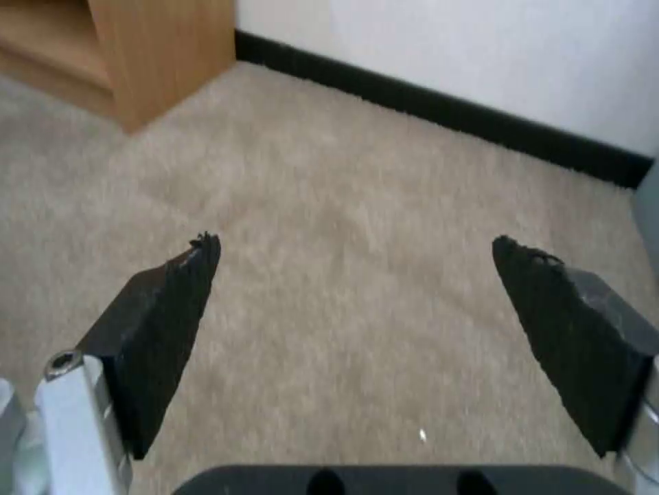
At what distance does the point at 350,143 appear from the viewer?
593mm

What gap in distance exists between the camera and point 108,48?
0.484 metres

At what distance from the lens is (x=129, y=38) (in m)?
0.511

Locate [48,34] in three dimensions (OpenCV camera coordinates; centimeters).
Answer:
(-50.4, -29.0, 59.2)

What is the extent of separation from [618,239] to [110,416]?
64.2 cm

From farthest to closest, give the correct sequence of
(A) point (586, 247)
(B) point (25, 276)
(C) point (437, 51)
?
(C) point (437, 51)
(A) point (586, 247)
(B) point (25, 276)

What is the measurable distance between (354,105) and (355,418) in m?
0.504

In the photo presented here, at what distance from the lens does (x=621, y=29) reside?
0.490 metres

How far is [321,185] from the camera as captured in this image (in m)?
0.513

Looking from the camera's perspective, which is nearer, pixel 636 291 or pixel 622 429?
pixel 622 429

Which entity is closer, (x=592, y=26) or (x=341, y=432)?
(x=341, y=432)

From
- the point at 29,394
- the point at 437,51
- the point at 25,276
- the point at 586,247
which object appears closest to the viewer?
the point at 29,394

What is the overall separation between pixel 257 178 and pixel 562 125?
526 mm

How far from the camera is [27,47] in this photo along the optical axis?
55.7 cm

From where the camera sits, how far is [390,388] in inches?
12.88

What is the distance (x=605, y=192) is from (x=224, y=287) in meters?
0.631

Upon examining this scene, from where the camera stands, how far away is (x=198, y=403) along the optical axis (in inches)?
11.92

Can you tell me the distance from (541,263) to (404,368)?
259mm

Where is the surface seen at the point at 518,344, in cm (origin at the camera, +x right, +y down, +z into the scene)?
(20.9, 7.9, 36.9)

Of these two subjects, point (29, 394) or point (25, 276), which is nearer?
point (29, 394)

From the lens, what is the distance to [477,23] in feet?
1.836

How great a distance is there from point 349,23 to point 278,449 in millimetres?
589

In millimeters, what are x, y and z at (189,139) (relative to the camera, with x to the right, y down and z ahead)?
(-237, -141, 560)
